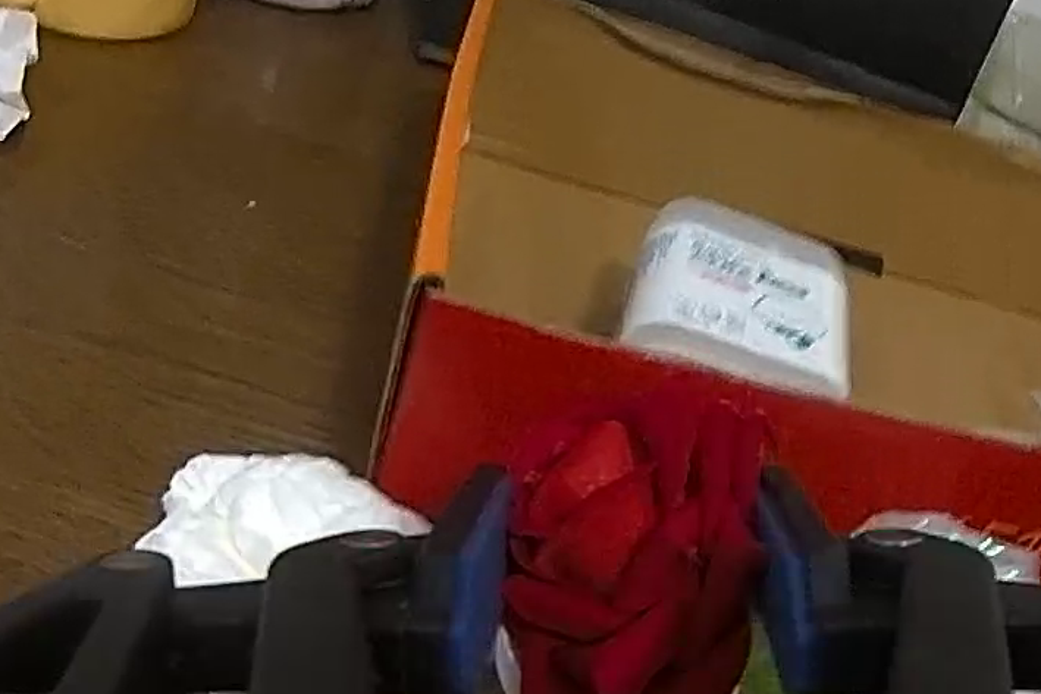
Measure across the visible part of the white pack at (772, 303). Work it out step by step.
Real span: about 6.3 cm
Edge pixels: (634, 264), (847, 325)
Span in pixels = sqrt((847 - 634)^2 + (325 - 264)^2) = 222 px
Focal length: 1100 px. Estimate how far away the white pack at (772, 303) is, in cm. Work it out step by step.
Depth = focal length * real span / span in pixels = 1100 * 6.3 / 222 = 31.2 cm
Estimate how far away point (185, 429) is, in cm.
24.6
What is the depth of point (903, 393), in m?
0.380
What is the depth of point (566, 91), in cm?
42.0
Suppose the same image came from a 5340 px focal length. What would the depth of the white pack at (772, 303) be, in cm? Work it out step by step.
Depth = focal length * real span / span in pixels = 5340 * 6.3 / 222 = 151.5 cm
